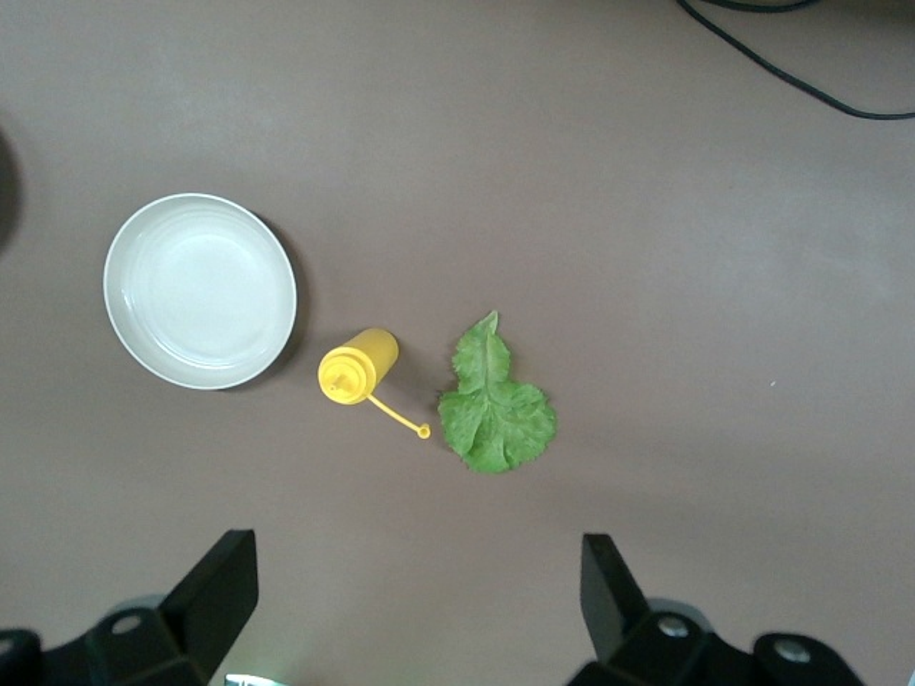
Viewing this image upside down (turned, not mirrored), which side of the yellow squeeze bottle at (350, 370) is the green lettuce leaf on, left or right? Left.
From the camera's view, to catch the green lettuce leaf before it topples sideways into the yellow squeeze bottle at (350, 370), put the support on its left or right side? Left.
